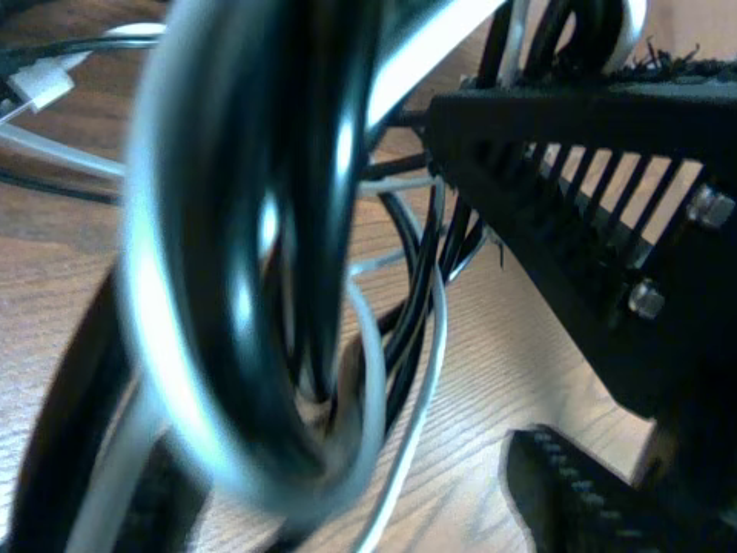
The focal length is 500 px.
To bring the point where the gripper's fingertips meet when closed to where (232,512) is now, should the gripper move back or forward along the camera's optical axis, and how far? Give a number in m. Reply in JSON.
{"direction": "forward", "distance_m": 0.117}

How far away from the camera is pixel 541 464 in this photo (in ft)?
0.277

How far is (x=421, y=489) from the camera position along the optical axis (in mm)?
309

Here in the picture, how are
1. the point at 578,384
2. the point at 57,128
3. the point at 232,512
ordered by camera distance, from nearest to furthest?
the point at 57,128 → the point at 232,512 → the point at 578,384

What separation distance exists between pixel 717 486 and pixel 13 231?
7.41 inches

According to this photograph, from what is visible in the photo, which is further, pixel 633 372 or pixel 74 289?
pixel 74 289

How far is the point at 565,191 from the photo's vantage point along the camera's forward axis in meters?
0.110

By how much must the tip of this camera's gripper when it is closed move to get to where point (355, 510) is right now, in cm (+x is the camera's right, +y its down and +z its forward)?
(-0.6, 9.2, 17.1)

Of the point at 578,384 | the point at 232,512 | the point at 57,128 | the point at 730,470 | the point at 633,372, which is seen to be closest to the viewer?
the point at 730,470

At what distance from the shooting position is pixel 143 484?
6.8 cm

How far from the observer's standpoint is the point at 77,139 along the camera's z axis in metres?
0.170

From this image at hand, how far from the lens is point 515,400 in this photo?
1.314 feet

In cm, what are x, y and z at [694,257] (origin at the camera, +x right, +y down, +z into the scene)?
(5.2, -0.3, 7.9)

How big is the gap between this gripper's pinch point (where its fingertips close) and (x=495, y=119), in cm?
7.3

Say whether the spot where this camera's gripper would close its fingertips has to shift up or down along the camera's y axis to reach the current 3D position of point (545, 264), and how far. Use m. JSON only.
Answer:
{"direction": "up", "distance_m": 0.036}

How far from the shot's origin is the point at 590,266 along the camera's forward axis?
0.103 meters

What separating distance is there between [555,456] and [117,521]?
6.5 centimetres

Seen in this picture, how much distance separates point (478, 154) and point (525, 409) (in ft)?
1.152

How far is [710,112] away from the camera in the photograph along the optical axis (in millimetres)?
72

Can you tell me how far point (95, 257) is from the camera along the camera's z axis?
0.174 meters

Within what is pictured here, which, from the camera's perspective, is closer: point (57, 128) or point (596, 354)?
point (596, 354)

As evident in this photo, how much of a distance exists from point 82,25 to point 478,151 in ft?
0.490

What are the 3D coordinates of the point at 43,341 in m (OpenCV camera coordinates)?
(-0.106, 0.021, 0.161)

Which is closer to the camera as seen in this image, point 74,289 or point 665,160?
point 665,160

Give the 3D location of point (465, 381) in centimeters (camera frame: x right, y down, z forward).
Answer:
(6.8, 7.3, 34.9)

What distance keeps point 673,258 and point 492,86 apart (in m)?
0.054

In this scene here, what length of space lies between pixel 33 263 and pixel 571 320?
16.1 cm
